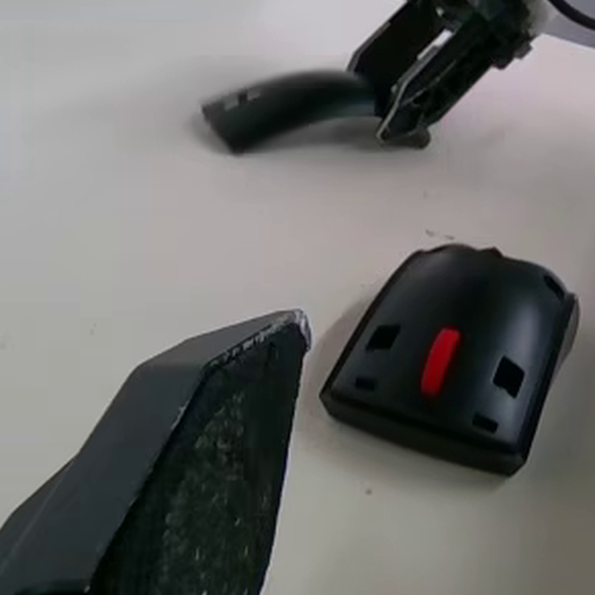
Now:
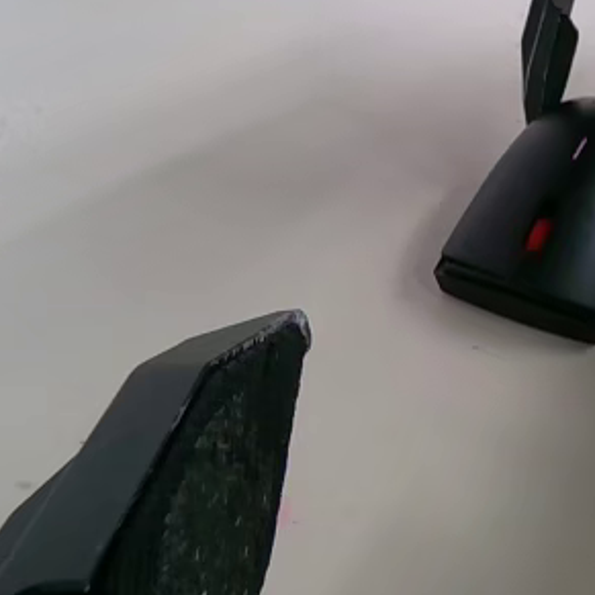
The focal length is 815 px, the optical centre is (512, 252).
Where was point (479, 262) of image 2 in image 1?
[373, 391]
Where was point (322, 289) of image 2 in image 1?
hidden
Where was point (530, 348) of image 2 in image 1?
[435, 489]
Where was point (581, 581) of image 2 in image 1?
out of view
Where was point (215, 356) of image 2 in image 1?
on the gripper
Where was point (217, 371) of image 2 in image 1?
on the gripper
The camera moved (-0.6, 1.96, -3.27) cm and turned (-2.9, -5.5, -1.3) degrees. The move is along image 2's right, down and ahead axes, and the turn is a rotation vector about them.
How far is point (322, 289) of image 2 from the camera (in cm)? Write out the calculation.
In image 1: hidden, so can't triangulate
Depth: about 24.0 cm
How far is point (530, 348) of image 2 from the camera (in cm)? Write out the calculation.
In image 1: (435, 489)
Lens distortion: small
Corrected for the turn = (435, 489) rotated by (2.9, 5.5, 1.3) degrees = (509, 443)
Parallax in y = 443 - 348 = 95 px
Pixels from centre = 443 - 252 = 191 px
Depth = (focal length * move down - pixels from centre * move ahead) / parallax = (815 * 1.96 - 191 * (-3.27)) / 95 = (1597.4 - (-624.57)) / 95 = 2221.97 / 95 = 23.4 cm
